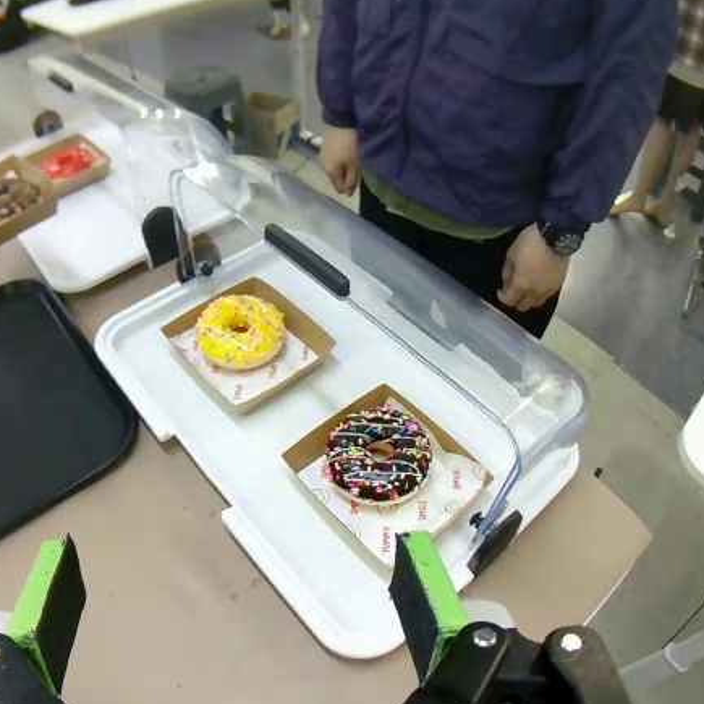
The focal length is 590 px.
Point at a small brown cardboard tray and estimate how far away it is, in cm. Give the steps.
Location: (246, 390)
Opposite edges: (197, 378), (297, 306)
Size in pixels = √((297 - 197)² + (378 - 306)²) = 123 px
True size ≈ 13.3 cm
Depth = focal length × true size / size in pixels = 590 × 13.3 / 123 = 63.8 cm
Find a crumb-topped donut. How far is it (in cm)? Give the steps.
Location: (379, 449)
Opposite edges: (326, 453), (431, 453)
Size in pixels = 431 - 326 = 105 px
True size ≈ 9.1 cm
Depth = focal length × true size / size in pixels = 590 × 9.1 / 105 = 51.1 cm
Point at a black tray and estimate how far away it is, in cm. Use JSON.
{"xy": [5, 415], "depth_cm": 59.5}
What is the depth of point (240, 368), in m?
0.594
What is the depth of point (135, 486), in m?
0.532
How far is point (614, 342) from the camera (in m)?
1.657
